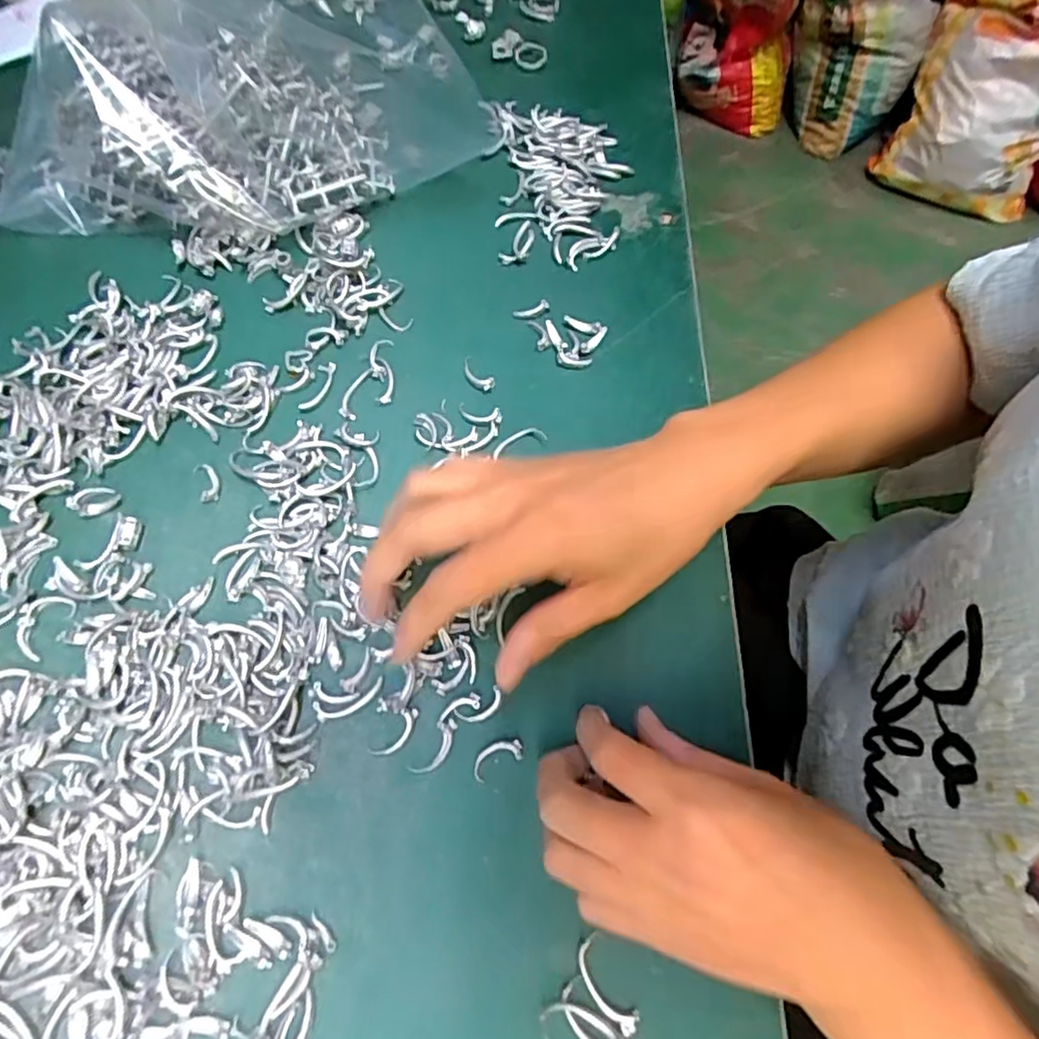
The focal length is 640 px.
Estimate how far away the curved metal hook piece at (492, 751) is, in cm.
26.3
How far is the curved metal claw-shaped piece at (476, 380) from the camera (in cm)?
33.7
